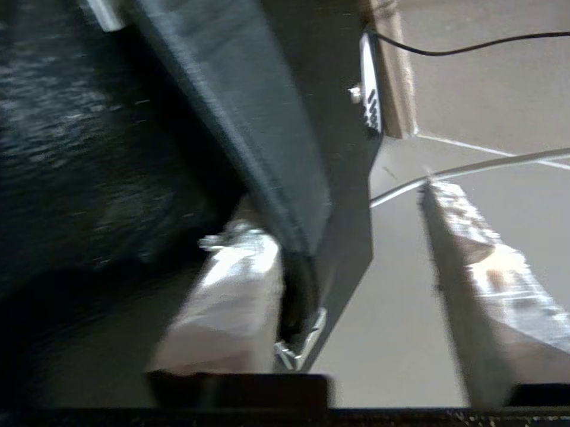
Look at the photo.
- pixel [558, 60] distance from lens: 13.7 inches
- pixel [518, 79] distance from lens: 15.5 inches
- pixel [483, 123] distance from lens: 18.6 inches
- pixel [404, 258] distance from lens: 18.2 inches
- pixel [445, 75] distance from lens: 17.6 inches
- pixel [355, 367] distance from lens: 17.3 inches
